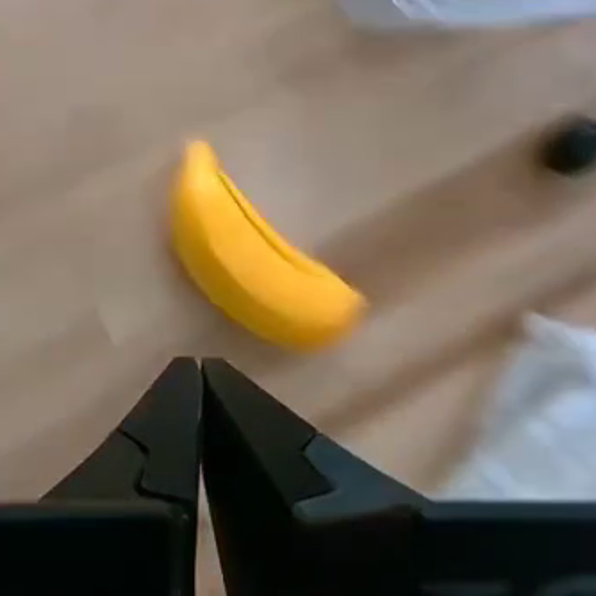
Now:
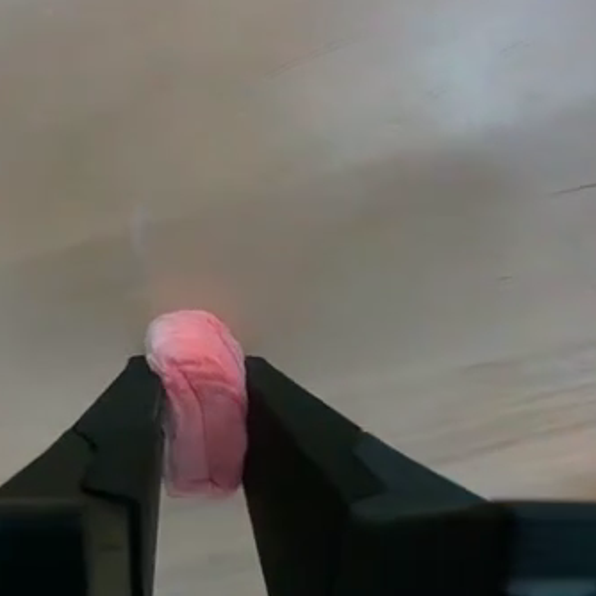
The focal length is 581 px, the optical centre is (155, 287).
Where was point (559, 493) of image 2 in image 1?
[148, 197]
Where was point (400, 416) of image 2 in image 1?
[41, 157]
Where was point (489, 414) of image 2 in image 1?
[88, 149]
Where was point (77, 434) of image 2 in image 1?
on the gripper
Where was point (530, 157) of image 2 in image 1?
[51, 7]
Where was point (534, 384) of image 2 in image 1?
[103, 127]
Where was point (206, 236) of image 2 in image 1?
out of view
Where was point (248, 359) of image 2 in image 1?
on the gripper
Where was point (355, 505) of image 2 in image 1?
on the gripper
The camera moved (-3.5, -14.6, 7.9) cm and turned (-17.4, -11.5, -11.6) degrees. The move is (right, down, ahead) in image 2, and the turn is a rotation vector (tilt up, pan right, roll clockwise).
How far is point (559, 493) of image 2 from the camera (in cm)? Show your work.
Match in image 1: (148, 197)
Lens distortion: small
With the camera's turn undone = (148, 197) rotated by (17.4, 11.5, 11.6) degrees = (312, 11)
Disparity in y = 11 - 493 = -482 px
Pixels from centre = 11 - 287 = -276 px
Depth = (focal length * move down - pixels from centre * move ahead) / disparity = (581 * (-14.6) - (-276) * 7.9) / (-482) = (-8482.6 - (-2180.4)) / (-482) = -6302.2 / (-482) = 13.1 cm
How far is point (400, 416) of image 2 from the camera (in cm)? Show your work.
Match in image 1: (41, 157)
Lens distortion: small
With the camera's turn undone = (41, 157) rotated by (17.4, 11.5, 11.6) degrees = (203, -55)
Disparity in y = -55 - 416 = -471 px
Pixels from centre = -55 - 287 = -342 px
Depth = (focal length * move down - pixels from centre * move ahead) / disparity = (581 * (-14.6) - (-342) * 7.9) / (-471) = (-8482.6 - (-2701.8)) / (-471) = -5780.8 / (-471) = 12.3 cm
